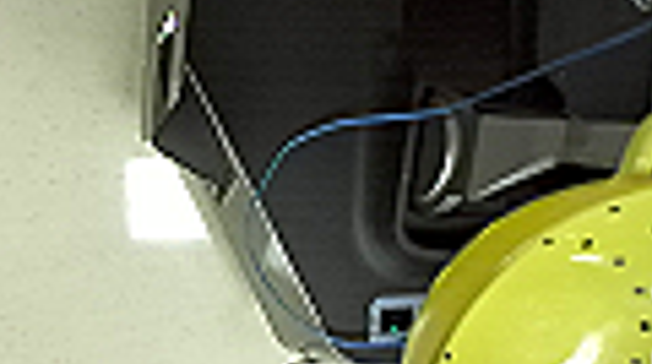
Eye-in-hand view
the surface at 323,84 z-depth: 51 cm.
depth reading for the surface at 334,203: 50 cm.
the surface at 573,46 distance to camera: 65 cm.
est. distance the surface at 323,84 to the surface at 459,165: 16 cm.
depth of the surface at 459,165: 48 cm.
